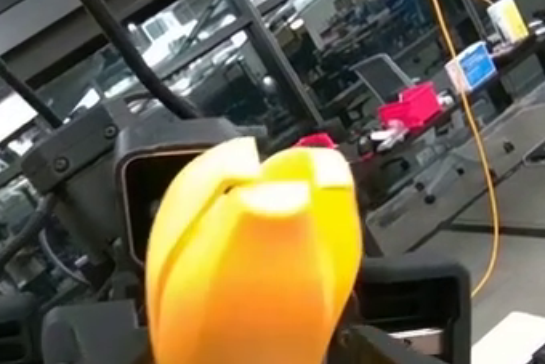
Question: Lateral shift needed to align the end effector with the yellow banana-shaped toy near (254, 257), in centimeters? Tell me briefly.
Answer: 0.3 cm to the left, more or less.

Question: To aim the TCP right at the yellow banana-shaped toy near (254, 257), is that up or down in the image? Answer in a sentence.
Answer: It's up.

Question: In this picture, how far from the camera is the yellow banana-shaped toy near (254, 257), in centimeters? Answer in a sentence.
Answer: The yellow banana-shaped toy near (254, 257) sits about 8.3 cm away.

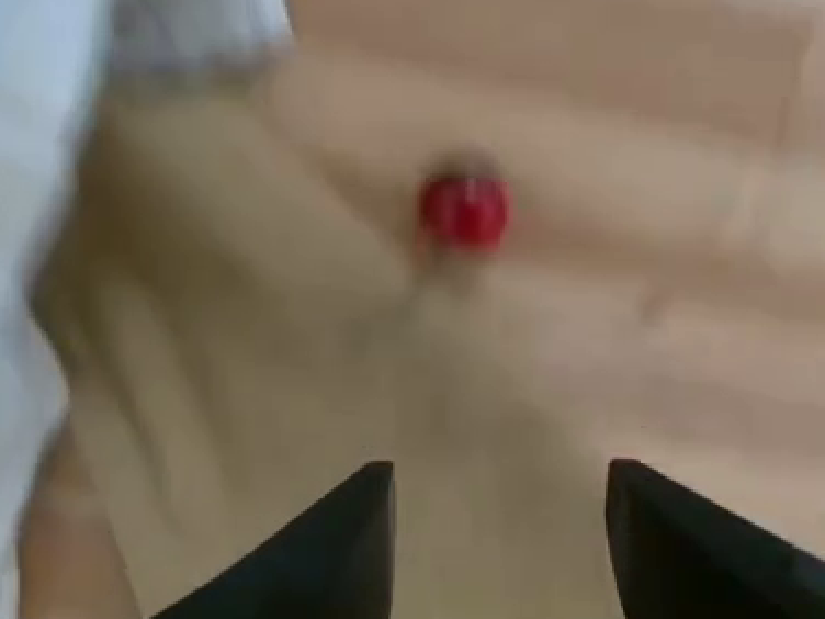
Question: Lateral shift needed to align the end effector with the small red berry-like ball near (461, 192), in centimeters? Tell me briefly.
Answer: 0.6 cm to the left, more or less.

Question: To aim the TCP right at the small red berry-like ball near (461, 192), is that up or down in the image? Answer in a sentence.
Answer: It's up.

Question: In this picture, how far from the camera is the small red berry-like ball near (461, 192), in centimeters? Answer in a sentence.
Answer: The small red berry-like ball near (461, 192) sits about 18.4 cm away.

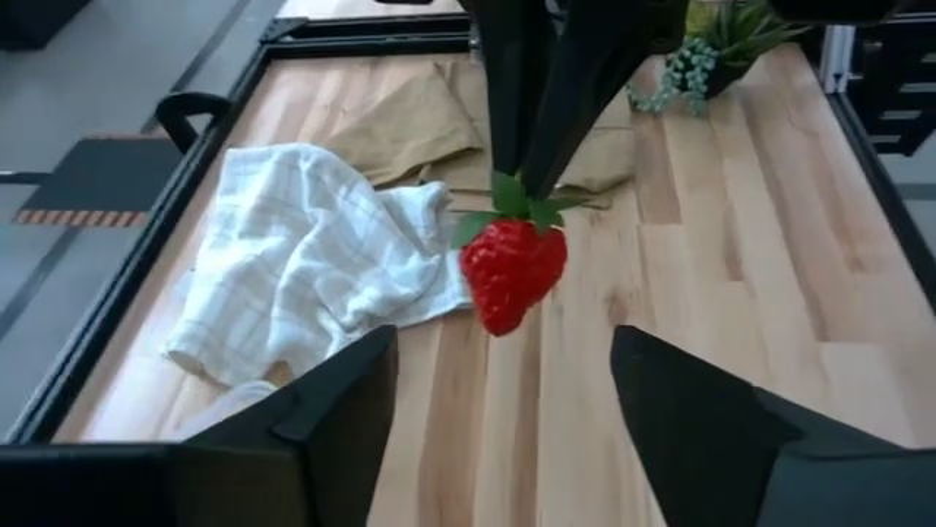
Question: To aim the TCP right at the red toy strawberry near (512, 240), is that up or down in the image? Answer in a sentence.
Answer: It's up.

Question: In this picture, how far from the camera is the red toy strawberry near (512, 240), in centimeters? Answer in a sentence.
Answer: The red toy strawberry near (512, 240) sits about 14.1 cm away.

